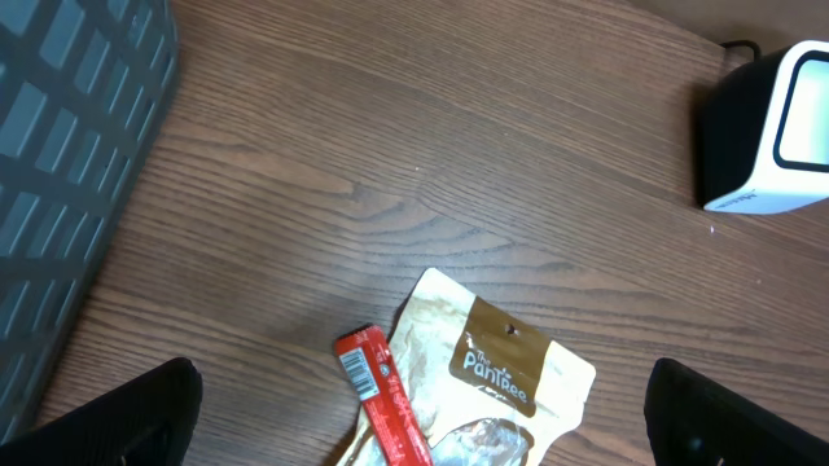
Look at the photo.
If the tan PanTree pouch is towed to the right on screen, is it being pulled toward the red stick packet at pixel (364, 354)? no
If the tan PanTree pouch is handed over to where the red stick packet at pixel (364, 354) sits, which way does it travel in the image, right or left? left
